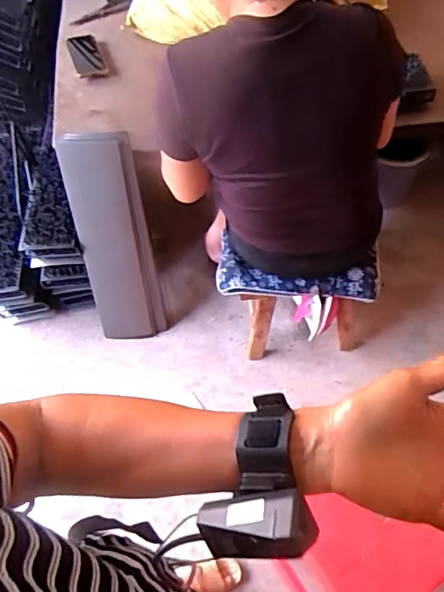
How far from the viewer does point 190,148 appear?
0.919m

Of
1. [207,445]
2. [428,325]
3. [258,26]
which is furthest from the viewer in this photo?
[428,325]

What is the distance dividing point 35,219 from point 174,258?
432mm

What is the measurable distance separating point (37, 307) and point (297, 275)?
0.804 meters

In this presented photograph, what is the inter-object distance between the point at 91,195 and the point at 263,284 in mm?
452

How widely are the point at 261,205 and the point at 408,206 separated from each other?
93.7 centimetres

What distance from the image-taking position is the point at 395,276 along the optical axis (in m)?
1.593

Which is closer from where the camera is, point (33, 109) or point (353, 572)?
point (353, 572)

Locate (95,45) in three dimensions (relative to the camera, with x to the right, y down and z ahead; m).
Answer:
(-0.318, -0.647, 1.358)

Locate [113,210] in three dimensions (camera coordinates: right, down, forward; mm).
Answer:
(-250, -203, 1241)

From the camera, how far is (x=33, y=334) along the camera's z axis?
1.562 metres

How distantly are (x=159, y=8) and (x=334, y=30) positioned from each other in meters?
0.689

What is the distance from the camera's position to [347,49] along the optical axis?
0.809 metres

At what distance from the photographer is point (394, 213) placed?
1.654 m

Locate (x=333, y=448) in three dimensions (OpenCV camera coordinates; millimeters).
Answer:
(69, 94, 305)

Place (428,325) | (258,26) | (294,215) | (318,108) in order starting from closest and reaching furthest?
1. (258,26)
2. (318,108)
3. (294,215)
4. (428,325)

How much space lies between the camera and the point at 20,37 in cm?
144.6

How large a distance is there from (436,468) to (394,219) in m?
1.451

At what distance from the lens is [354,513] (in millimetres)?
912

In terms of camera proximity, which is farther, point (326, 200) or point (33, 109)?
point (33, 109)

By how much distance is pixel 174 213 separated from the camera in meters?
1.575

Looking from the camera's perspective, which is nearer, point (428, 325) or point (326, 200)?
point (326, 200)

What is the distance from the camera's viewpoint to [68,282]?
1419 mm
